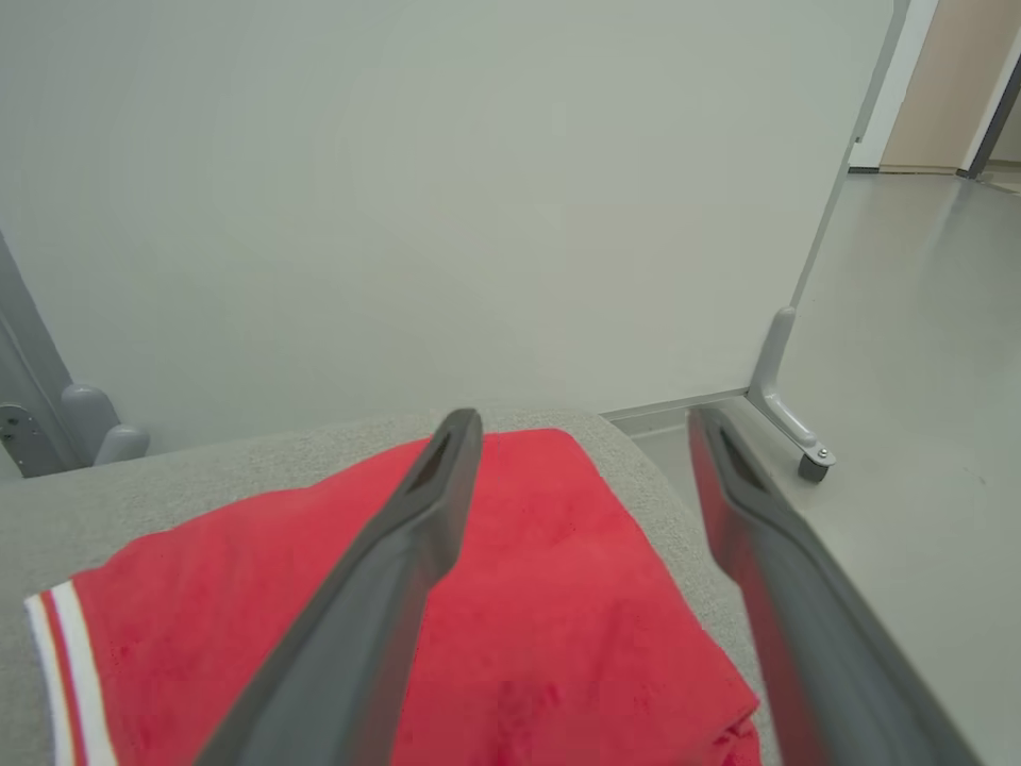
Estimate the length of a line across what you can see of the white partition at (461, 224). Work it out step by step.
True size ≈ 92.1 cm
Endpoints: (0, 224), (817, 224)
Size in the image = 817 − 0 = 817 px
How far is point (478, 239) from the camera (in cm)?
57.2
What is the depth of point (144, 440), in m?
0.541
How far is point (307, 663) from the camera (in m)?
0.060
